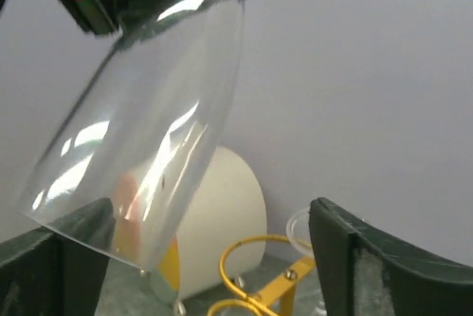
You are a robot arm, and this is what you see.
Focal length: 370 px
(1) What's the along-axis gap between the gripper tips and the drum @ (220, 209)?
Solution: Roughly 223 mm
